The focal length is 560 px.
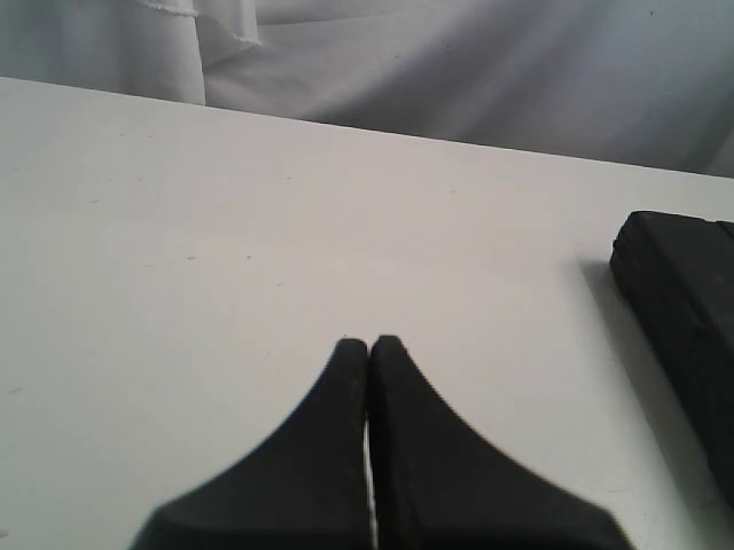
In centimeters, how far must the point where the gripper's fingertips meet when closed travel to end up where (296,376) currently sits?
23.4

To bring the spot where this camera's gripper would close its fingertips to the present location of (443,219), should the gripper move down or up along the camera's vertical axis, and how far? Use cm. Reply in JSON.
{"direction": "up", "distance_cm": 6.0}

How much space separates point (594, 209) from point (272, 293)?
1.126 feet

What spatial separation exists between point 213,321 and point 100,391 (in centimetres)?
8.0

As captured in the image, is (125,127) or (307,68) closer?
(125,127)

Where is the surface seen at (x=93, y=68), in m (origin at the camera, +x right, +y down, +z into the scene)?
(-0.395, -0.264, 0.830)

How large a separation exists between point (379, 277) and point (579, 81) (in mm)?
549

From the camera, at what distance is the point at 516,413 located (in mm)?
342

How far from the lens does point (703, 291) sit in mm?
362

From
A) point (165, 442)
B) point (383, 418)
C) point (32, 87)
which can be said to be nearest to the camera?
point (383, 418)

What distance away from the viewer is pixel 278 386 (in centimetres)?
33.7

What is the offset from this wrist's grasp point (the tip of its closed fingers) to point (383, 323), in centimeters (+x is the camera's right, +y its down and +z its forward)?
(1.1, 2.0, 27.3)

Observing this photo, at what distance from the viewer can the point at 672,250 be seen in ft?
1.314

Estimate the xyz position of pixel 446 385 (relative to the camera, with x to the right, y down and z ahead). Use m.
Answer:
(0.051, 0.085, 0.353)

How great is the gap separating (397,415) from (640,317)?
386 mm

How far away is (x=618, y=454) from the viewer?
1.073 ft

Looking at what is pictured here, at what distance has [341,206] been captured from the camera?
0.513 meters

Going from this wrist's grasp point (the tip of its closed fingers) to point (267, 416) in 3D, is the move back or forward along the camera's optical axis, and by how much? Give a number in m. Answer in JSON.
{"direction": "forward", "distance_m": 0.200}

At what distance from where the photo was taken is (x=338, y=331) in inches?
14.99

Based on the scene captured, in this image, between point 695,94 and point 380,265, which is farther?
point 695,94

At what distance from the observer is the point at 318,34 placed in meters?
0.829

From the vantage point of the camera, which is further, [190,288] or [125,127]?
[125,127]

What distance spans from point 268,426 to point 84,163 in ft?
1.128

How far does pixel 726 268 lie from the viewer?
15.30 inches

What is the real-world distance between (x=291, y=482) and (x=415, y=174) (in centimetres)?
53.4

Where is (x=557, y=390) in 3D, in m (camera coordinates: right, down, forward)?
(0.123, 0.090, 0.361)

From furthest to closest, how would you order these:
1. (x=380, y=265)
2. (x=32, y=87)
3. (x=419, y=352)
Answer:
(x=32, y=87) → (x=380, y=265) → (x=419, y=352)
